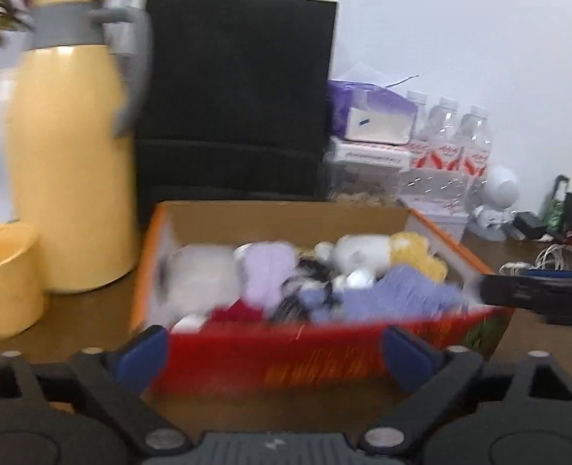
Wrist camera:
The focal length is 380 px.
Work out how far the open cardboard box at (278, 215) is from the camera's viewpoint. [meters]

0.445 meters.

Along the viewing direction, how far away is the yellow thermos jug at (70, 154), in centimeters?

29.3 centimeters.

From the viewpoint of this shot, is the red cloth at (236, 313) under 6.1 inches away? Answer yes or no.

No.

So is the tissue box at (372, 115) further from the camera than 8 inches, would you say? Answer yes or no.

Yes.

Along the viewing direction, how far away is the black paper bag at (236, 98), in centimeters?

44.2 centimeters.

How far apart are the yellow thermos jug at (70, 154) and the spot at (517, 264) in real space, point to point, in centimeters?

59.7 centimeters.

